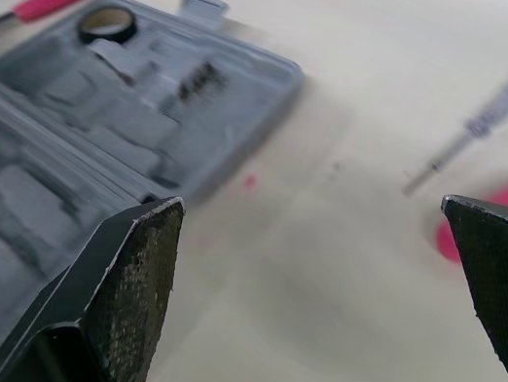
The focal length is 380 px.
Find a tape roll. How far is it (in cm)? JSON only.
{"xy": [113, 22], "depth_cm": 29.6}
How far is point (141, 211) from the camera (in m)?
0.080
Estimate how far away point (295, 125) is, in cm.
23.1
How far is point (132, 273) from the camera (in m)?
0.068
